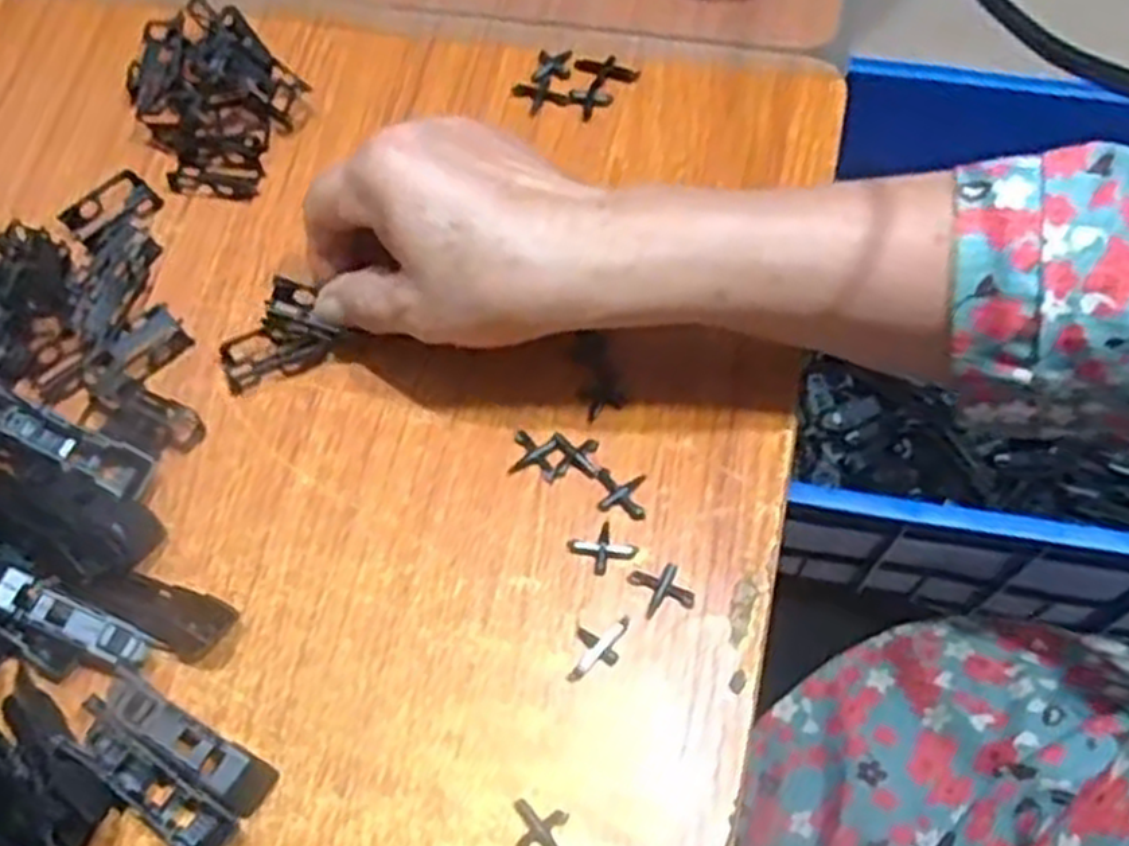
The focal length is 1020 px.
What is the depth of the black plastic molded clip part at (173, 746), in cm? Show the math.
Opposite edges: (106, 691), (267, 800)
Real size ≈ 6.5 cm
Apparent size = √((267 - 106)² + (800 - 691)²) = 194 px
Distance = focal length · real size / apparent size = 1020 · 6.5 / 194 = 34.2 cm
